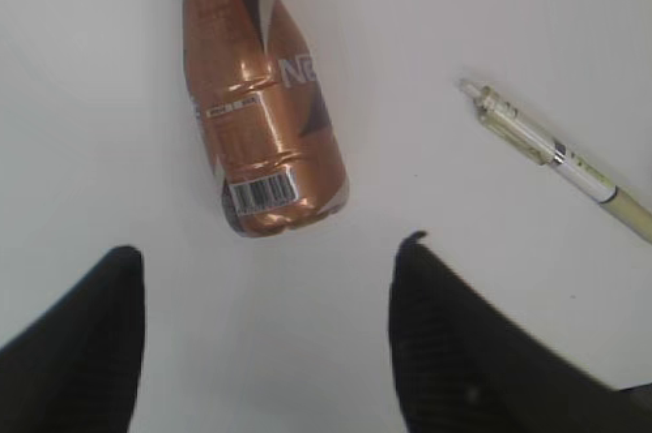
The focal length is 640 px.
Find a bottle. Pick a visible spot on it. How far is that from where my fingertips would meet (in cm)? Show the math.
Where the fingertips would meet: at (267, 291), depth: about 12.0 cm
Bottle: at (250, 74), depth: about 25.9 cm
Forward = object depth - fingertip depth = 25.9 - 12.0 = 13.9 cm
Right of the fingertips: about -0.4 cm
Down from the fingertips: about -5.1 cm
Total distance = sqrt(forward^2 + right^2 + down^2) = sqrt(13.9^2 + (-0.4)^2 + (-5.1)^2) = 14.8 cm
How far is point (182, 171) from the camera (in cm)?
31.2
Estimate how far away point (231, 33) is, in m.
0.262
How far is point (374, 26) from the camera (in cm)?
32.0
